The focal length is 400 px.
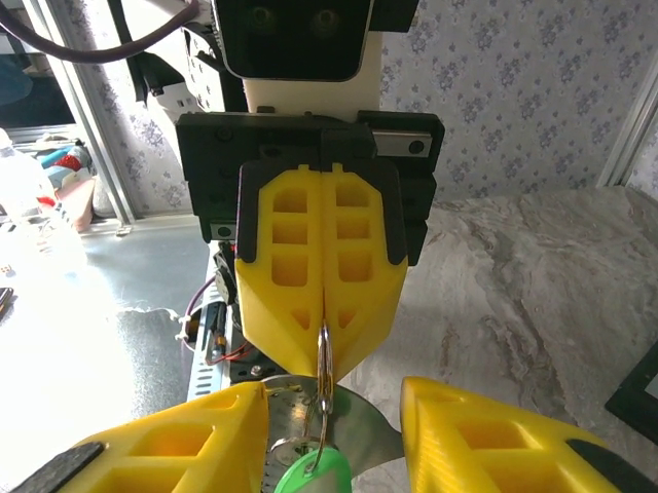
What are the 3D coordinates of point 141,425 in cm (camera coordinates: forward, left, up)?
(7.0, 3.3, -3.2)

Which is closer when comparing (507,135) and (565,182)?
(507,135)

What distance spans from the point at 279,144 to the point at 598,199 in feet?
2.788

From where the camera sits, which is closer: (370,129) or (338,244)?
(338,244)

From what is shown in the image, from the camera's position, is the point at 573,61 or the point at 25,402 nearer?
the point at 25,402

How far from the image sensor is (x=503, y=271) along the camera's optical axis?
24.93 inches

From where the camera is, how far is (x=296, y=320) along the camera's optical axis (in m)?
0.108

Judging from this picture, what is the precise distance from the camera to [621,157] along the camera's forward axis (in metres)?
0.841

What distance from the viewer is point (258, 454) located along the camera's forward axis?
0.086 metres

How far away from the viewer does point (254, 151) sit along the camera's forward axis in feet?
0.481

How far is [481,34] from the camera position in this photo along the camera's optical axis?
2.180ft

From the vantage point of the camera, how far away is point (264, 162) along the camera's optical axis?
0.432 ft

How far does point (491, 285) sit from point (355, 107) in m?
0.521

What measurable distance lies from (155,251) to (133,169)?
165mm

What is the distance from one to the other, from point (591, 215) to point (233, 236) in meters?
0.783

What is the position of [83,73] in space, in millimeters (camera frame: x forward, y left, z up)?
(620, 385, 271)

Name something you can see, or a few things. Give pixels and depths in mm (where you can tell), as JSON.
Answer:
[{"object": "keyring", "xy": [325, 395]}, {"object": "green-headed key", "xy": [314, 475], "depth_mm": 94}]

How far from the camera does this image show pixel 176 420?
0.072 metres
